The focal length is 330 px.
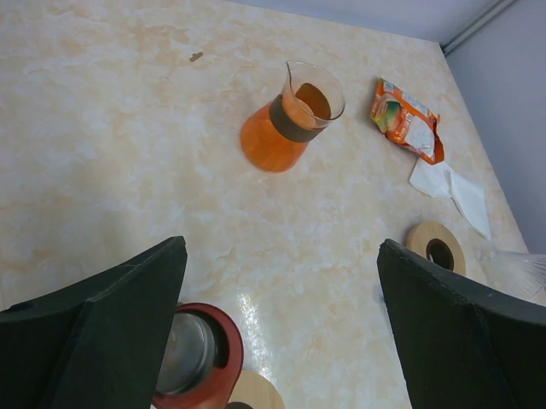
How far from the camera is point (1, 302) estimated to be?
0.288 meters

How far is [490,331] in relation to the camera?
6.8 cm

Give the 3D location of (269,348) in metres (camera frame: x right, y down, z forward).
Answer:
(-0.009, 0.166, 0.382)

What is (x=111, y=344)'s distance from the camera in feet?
0.284

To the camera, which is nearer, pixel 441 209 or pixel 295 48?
pixel 295 48

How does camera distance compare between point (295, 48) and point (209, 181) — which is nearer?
point (209, 181)

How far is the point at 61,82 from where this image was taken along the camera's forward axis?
371 mm

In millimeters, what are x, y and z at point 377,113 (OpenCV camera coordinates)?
(169, -154, 560)

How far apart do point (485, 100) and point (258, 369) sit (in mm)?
791

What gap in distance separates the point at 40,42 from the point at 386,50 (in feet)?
1.972

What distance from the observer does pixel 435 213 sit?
590 mm

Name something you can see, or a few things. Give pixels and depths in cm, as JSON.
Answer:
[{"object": "white coffee filters", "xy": [448, 182], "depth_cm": 63.1}]

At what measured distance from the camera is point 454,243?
548mm

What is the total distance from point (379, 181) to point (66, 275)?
17.73 inches

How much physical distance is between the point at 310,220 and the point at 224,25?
0.324 m

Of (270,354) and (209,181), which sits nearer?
(270,354)

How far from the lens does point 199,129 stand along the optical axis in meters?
0.431

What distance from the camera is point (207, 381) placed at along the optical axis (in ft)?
0.860
